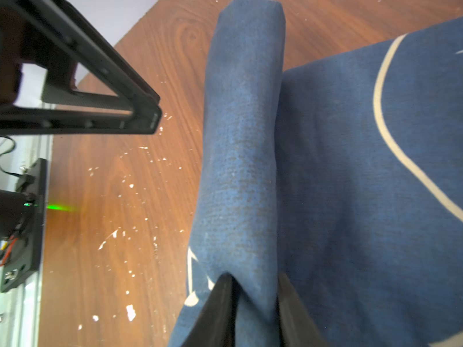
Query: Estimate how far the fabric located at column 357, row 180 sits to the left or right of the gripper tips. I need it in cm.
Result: For the fabric: 8 cm to the right.
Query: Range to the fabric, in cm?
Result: The depth is 13 cm.
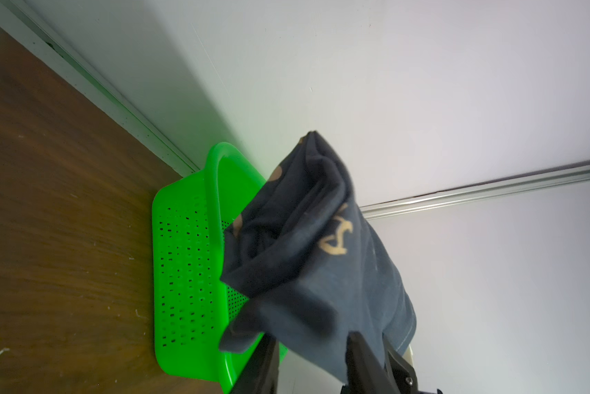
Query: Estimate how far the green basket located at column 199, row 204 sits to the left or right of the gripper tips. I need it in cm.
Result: For the green basket: 12 cm to the left.
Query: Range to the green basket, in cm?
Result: The depth is 25 cm.
